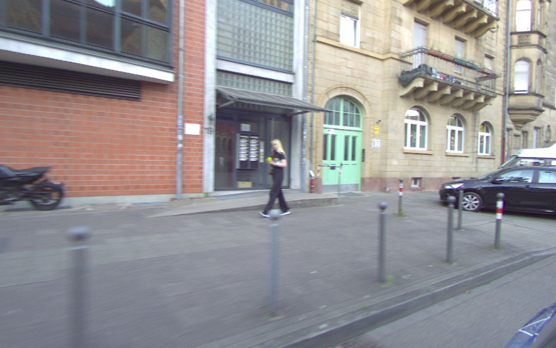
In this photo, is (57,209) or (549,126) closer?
(57,209)

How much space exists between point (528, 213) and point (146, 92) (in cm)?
1152

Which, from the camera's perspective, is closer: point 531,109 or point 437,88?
point 437,88

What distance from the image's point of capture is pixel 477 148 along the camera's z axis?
17345 mm

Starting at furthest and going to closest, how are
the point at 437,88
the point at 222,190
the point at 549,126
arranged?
the point at 549,126
the point at 437,88
the point at 222,190

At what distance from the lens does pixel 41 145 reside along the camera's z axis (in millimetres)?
7167

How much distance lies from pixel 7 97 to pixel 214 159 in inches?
244

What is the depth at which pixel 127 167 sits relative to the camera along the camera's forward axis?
8.24 m

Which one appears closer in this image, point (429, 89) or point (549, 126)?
point (429, 89)

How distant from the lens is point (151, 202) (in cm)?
819

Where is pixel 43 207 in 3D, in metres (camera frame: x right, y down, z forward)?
(-4.90, 0.68, 6.65)

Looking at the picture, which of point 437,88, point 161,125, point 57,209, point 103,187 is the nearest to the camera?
point 57,209

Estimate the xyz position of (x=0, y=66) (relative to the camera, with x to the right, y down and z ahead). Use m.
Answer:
(-5.91, -2.20, 6.72)

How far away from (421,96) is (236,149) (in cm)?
896

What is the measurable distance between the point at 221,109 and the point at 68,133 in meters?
4.18

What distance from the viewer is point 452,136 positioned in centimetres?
1640

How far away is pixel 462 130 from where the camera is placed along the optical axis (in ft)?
56.9

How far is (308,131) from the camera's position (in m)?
11.5

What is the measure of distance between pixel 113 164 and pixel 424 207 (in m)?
8.77

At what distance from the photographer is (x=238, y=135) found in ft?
33.6

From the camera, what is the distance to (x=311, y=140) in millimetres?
11625

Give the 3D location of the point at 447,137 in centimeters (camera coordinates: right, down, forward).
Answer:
(802, -167, 1565)

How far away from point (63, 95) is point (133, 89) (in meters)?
1.57
